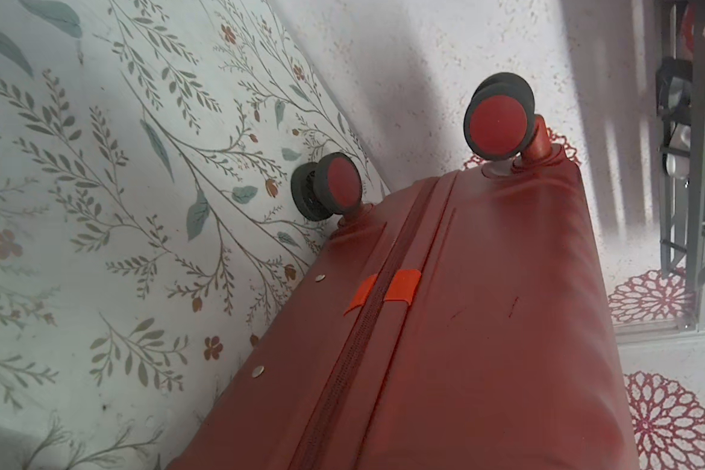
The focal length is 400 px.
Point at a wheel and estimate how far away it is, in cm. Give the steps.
Pixel: (501, 110)
Edge pixels: (464, 116), (534, 116)
Apparent size = 534 − 464 = 70 px
True size ≈ 5.7 cm
Depth = focal length × true size / apparent size = 400 × 5.7 / 70 = 32.6 cm
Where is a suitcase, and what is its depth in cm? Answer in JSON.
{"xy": [484, 349], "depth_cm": 19.1}
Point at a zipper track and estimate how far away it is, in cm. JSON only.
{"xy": [368, 321], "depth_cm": 25.5}
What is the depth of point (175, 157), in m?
0.286
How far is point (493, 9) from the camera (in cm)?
42.8
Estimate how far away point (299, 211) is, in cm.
39.3
